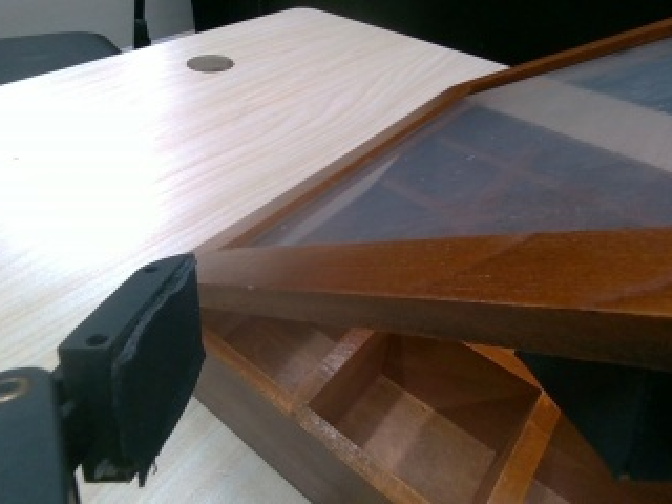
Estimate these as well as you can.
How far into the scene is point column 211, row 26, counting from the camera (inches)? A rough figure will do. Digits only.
60
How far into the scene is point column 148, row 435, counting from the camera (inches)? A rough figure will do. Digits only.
3
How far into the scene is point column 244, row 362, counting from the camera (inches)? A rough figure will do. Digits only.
6
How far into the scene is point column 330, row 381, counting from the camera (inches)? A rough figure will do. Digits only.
6
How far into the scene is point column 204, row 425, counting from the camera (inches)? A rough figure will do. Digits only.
7
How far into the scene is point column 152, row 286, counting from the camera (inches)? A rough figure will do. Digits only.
3
